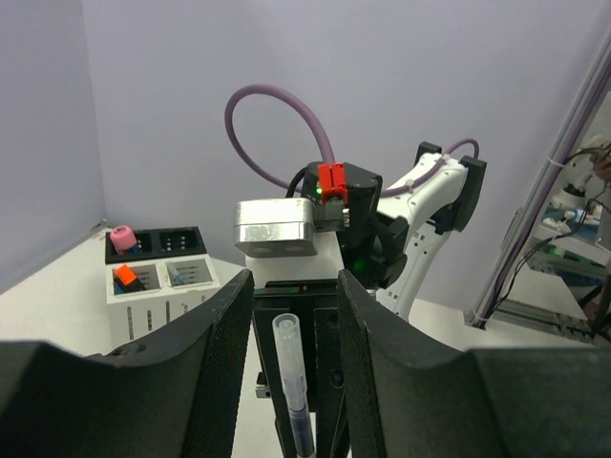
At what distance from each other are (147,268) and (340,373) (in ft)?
1.92

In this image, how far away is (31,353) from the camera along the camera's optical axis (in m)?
0.03

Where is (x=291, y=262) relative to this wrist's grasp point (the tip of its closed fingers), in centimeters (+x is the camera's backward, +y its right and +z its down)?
(-7.9, -0.4, -0.6)

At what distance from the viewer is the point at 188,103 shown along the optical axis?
2.803 ft

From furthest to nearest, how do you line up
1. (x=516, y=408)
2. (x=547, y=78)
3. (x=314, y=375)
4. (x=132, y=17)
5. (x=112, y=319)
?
(x=132, y=17)
(x=547, y=78)
(x=112, y=319)
(x=314, y=375)
(x=516, y=408)

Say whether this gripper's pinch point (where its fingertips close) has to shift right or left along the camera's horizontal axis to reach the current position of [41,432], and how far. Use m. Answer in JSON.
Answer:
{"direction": "left", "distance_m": 0.018}

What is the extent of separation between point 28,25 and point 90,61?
159 mm

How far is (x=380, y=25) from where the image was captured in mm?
694

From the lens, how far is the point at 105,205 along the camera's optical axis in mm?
1049

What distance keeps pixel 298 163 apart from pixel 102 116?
1.690 ft

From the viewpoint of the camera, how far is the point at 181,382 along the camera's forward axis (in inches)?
2.48

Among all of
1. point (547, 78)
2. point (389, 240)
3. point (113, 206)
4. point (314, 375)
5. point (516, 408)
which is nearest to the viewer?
point (516, 408)

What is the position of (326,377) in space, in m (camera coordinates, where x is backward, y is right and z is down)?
(-0.209, 0.009, 0.082)

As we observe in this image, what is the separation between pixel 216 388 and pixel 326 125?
766 millimetres

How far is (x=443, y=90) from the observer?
717mm

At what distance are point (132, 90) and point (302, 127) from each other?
1.381ft

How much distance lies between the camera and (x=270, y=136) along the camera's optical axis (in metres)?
0.84

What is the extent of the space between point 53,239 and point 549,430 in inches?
42.67

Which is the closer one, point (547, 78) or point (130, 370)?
point (130, 370)

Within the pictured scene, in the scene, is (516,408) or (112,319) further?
(112,319)

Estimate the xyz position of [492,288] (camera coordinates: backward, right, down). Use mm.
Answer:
(-855, 418, 131)

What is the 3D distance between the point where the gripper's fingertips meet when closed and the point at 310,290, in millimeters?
75

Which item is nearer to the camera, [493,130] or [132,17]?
[493,130]

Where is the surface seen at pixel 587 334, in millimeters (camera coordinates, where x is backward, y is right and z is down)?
(-951, 714, 265)

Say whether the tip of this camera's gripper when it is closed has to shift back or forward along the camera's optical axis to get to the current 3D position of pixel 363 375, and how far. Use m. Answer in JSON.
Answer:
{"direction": "back", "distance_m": 0.074}

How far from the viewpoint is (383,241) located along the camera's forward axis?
1.145 ft

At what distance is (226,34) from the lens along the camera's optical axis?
76.8 centimetres
